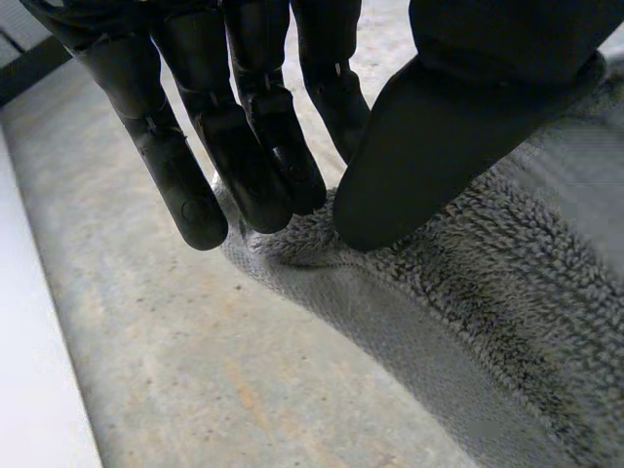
distance from camera to the spot at pixel 96,226? No need to be exact. 83 cm.
Could you estimate how far the spot at pixel 115,333 is from the camera? No need to be exact. 67 cm.
How far off is the spot at pixel 237,292 from the spot at pixel 6,309? No need to be exact. 45 cm.
Where along the depth axis is the spot at pixel 209,448, counting from the camera? No need to be exact. 52 cm.
Tell me: the spot at pixel 6,309 or the spot at pixel 75,201, which is nearer the camera? The spot at pixel 6,309.
does the spot at pixel 278,327 sit further than 30 cm away from the lens Yes.
Compute the depth of the spot at pixel 237,292 in camera coordinates. No need to be exact. 63 cm.
How far is the spot at pixel 209,448 away from the spot at pixel 115,333? No need to be exact. 28 cm.
